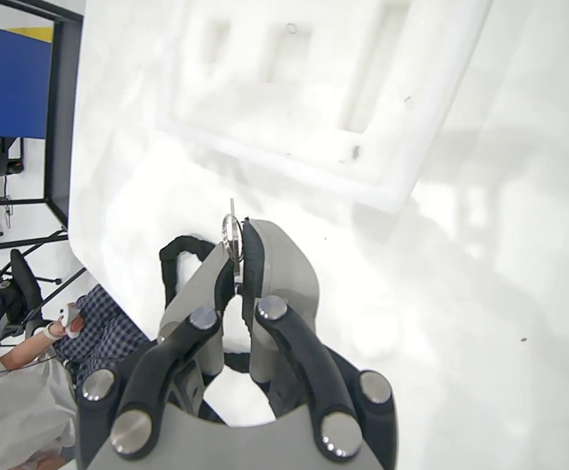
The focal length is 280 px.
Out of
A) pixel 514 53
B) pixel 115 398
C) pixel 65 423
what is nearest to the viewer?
pixel 115 398

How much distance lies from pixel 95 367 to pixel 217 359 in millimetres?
924

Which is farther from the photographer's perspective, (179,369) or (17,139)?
(17,139)

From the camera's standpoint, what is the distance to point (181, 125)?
0.334 meters

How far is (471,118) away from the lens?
8.89 inches

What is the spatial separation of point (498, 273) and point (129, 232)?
516mm

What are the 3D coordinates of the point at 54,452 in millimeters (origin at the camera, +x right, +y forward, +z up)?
(-714, 726, -687)

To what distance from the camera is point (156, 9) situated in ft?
1.219

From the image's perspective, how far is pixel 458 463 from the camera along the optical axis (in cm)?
25.6

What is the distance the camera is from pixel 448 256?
0.804 feet

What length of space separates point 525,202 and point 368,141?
12.3 centimetres

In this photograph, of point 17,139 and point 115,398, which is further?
point 17,139

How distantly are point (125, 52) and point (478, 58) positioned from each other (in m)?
0.483

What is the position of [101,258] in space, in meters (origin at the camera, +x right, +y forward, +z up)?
(-0.392, 0.545, -0.050)

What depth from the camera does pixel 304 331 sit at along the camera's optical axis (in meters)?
0.078

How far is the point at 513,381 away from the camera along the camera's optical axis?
230 millimetres

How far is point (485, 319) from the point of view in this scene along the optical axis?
0.237 meters
